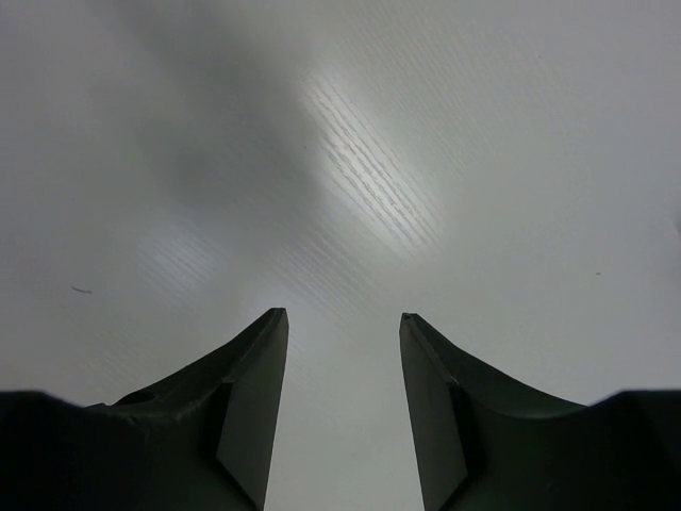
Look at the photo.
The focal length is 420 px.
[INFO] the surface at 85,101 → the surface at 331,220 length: 0.144 m.
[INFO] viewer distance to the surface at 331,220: 0.257 m.
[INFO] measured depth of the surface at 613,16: 0.239 m.
